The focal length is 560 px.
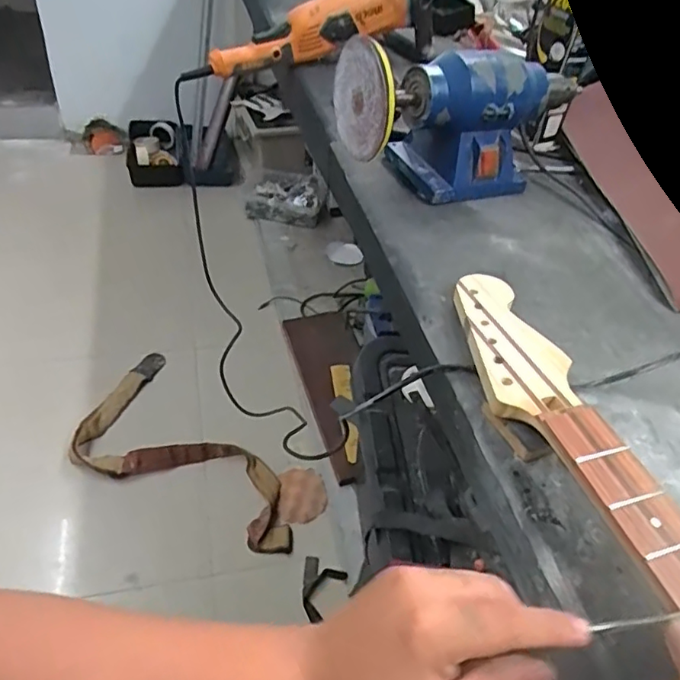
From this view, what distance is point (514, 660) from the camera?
1.021 feet

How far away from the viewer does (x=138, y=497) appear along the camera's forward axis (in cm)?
118.1

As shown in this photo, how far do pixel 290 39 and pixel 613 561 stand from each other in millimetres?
878

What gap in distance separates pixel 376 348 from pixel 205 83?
4.894 ft

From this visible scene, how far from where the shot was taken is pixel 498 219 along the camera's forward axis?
2.157ft

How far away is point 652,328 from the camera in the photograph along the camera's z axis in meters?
0.537

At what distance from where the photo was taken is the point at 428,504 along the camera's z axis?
75.3cm

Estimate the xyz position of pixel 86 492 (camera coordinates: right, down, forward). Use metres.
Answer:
(-0.533, 0.320, 1.182)

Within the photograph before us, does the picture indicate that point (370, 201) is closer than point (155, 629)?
No

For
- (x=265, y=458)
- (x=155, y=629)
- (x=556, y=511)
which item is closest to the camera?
(x=155, y=629)

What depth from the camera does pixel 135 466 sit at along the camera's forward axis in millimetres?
1202

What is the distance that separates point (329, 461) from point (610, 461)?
0.924m

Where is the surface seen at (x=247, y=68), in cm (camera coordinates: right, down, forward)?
(-15.1, -44.1, 91.5)

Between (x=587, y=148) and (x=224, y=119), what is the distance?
1703mm

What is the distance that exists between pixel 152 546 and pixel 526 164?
38.36 inches

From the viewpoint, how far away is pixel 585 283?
0.584 m

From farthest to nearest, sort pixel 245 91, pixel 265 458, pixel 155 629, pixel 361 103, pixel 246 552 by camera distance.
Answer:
pixel 245 91 → pixel 265 458 → pixel 246 552 → pixel 361 103 → pixel 155 629

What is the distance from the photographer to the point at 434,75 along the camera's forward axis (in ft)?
1.970

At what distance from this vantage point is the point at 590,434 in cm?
38.0

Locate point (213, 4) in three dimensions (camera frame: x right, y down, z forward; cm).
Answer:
(-44.2, -117.8, 197.2)

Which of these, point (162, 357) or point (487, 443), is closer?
point (487, 443)

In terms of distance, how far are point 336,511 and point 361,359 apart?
1.307ft

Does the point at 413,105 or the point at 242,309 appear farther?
the point at 242,309
